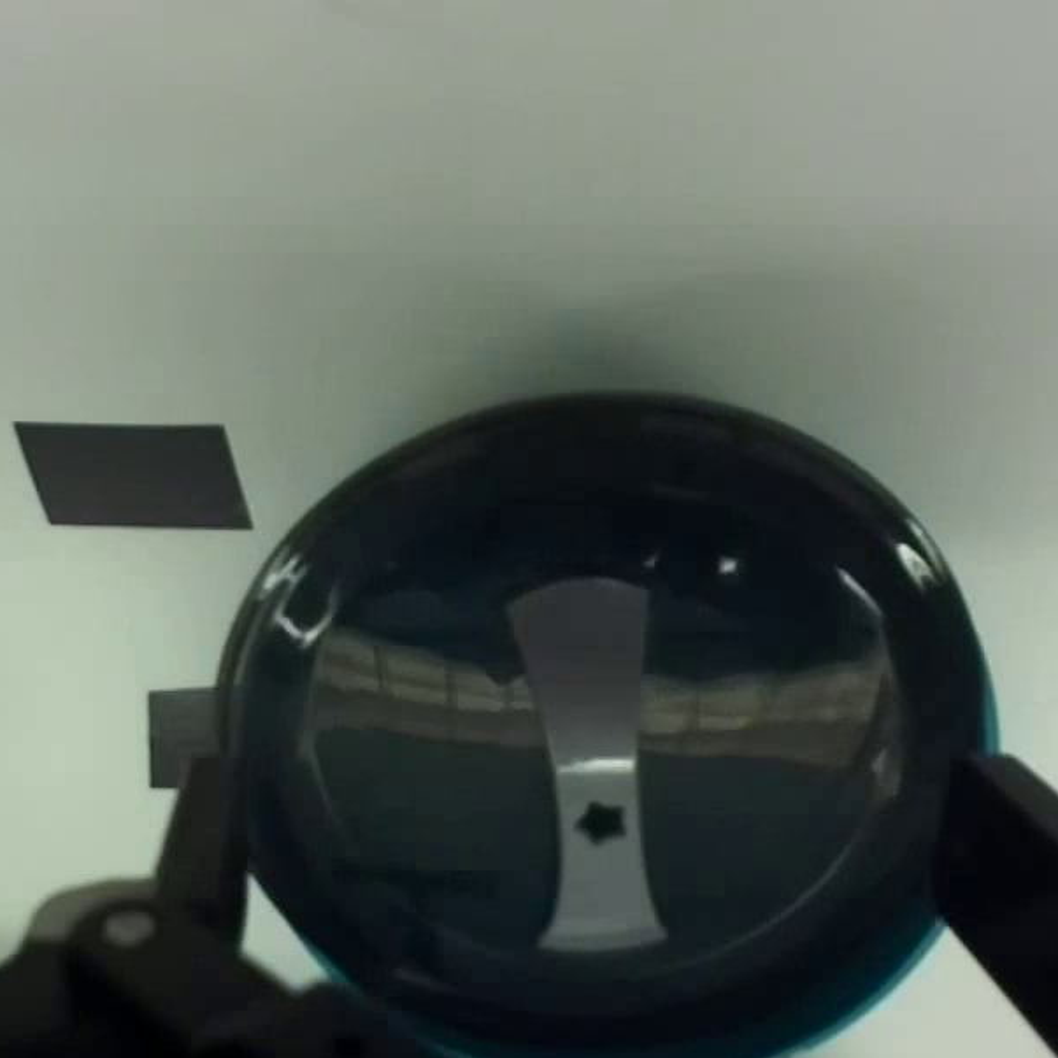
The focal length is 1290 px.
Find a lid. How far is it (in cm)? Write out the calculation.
Pixel: (607, 672)
Endpoints: (226, 740), (984, 730)
Apparent size = √((984 - 226)² + (740 - 730)²) = 758 px
Physical size ≈ 10.9 cm
Distance = focal length × physical size / apparent size = 1290 × 10.9 / 758 = 18.6 cm
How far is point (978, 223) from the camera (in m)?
0.190
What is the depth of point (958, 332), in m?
0.195
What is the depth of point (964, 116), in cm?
18.6
